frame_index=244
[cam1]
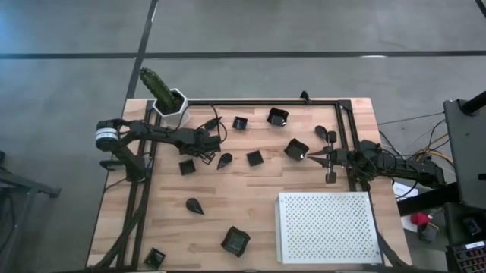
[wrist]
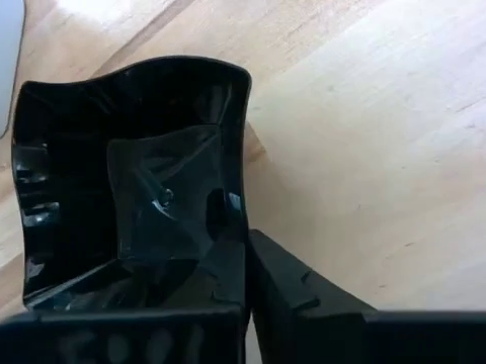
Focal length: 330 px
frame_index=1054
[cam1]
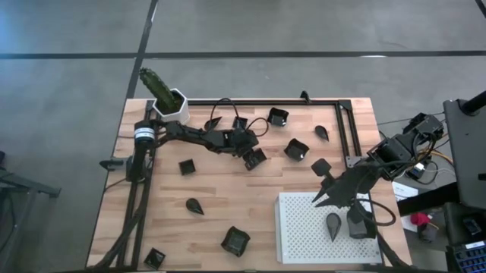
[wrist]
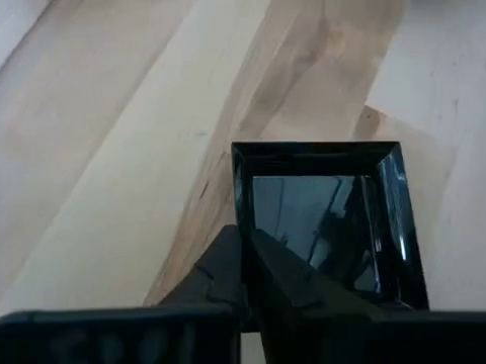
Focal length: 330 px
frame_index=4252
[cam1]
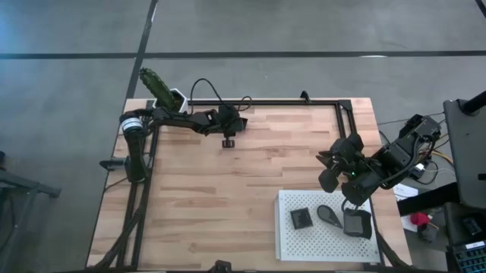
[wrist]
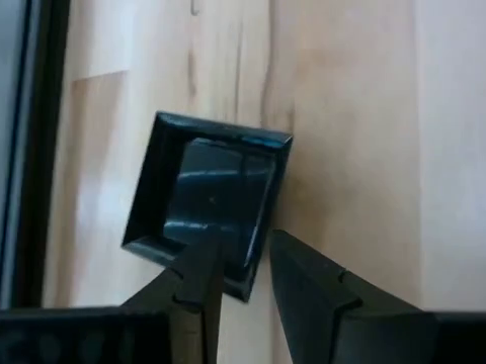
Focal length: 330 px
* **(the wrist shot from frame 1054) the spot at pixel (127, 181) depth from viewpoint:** 123 millimeters.
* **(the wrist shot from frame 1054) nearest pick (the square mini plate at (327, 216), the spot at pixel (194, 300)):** The spot at pixel (194, 300).
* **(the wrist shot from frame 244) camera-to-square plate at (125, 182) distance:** 129 millimeters.
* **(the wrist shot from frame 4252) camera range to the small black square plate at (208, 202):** 135 millimeters.
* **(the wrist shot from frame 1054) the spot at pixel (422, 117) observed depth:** 147 millimeters.
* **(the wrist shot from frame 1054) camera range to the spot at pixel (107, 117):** 129 millimeters.
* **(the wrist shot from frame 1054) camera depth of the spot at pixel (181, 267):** 118 millimeters.
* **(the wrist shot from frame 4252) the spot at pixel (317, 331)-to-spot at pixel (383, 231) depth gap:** 47 millimeters.
